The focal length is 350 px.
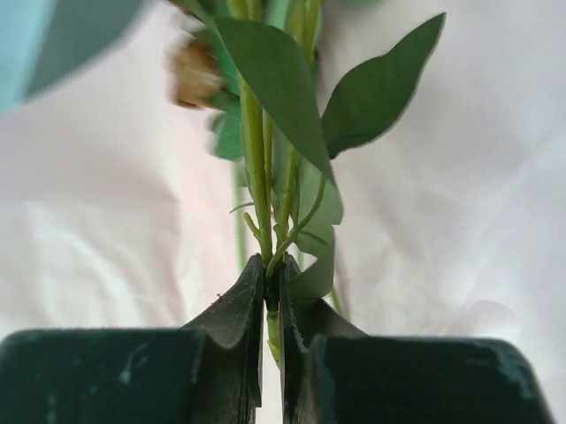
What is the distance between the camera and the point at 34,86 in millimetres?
542

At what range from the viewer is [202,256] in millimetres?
330

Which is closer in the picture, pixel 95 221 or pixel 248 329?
pixel 248 329

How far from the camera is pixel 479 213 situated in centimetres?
18.2

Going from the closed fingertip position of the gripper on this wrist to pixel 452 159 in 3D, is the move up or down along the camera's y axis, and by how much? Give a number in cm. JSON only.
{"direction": "up", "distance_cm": 5.0}

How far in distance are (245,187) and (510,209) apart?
18.5 cm

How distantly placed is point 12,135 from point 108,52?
0.149m

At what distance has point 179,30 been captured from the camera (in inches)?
12.01

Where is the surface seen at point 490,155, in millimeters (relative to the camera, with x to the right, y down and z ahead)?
(106, -30, 176)

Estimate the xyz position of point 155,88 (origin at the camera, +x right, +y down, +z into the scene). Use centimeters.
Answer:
(-12.3, -12.2, 33.2)

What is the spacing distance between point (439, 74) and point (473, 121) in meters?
0.031

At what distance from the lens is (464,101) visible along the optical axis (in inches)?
7.07

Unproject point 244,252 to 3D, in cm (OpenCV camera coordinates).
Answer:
(-3.3, 3.2, 29.5)

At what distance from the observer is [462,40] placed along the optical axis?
176mm

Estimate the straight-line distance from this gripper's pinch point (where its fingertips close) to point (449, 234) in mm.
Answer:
107

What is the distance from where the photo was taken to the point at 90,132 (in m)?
0.326

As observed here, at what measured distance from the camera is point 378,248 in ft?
0.721

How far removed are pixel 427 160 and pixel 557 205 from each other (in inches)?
2.52

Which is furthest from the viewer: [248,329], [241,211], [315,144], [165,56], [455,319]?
[165,56]

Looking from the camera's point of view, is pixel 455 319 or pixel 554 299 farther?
pixel 455 319

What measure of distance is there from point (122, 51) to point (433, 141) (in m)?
0.308

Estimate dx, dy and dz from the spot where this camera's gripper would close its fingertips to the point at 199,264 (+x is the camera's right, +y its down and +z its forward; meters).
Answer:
(-0.077, 0.028, 0.184)

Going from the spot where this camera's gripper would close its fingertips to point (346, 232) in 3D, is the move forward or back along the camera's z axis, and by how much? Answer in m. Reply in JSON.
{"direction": "forward", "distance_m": 0.083}

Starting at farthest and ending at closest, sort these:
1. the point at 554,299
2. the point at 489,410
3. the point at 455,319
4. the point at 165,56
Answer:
the point at 165,56 > the point at 455,319 > the point at 554,299 > the point at 489,410

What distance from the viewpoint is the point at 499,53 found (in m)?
0.168

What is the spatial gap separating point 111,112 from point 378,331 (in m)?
0.308

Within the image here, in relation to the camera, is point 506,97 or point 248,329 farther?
point 506,97
